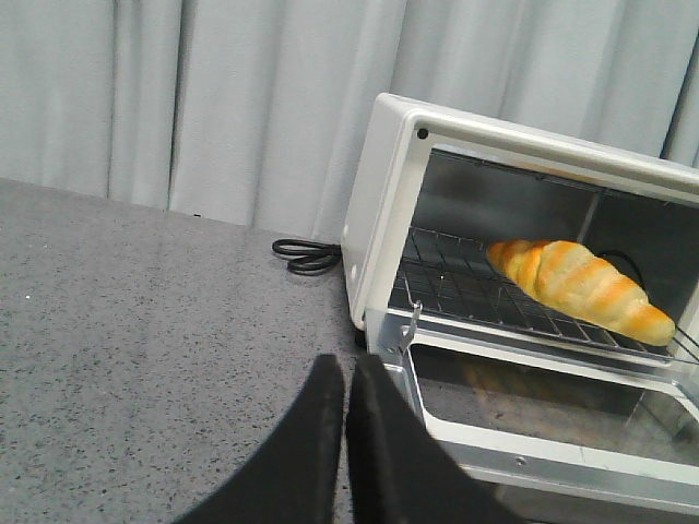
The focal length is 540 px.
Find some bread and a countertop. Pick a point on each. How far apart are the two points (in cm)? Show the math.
Bread: pixel (580, 287), depth ≈ 41.9 cm
Countertop: pixel (143, 329), depth ≈ 41.2 cm
Gap across the image ≈ 33.7 cm
Depth gap = 41.9 − 41.2 = 0.7 cm
Distance = √(gap across the image² + depth gap²) = √(33.7² + 0.7²) = 33.7 cm
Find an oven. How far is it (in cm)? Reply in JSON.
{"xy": [382, 206], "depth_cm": 40.3}
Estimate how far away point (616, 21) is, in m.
0.656
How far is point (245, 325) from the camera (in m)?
0.451
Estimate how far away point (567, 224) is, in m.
0.646
